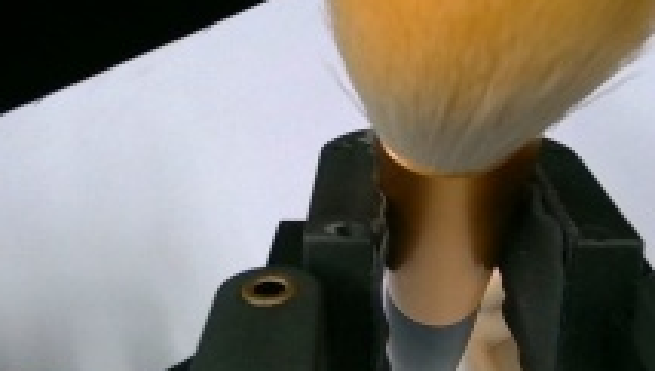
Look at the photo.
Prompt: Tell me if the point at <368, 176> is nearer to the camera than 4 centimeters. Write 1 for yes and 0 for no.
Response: 0

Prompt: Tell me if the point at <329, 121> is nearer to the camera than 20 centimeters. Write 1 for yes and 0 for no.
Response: 0

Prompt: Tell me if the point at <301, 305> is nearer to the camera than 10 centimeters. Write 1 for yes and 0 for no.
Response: 1

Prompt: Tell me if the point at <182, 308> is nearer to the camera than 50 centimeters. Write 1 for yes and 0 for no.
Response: 1

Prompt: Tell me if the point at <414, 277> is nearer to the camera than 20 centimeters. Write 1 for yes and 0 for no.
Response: 1

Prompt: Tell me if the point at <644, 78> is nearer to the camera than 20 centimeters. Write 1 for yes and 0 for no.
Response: 0

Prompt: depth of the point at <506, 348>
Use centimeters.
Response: 22.7 centimeters.

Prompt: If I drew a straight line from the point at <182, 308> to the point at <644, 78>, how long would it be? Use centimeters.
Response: 28.1 centimeters.

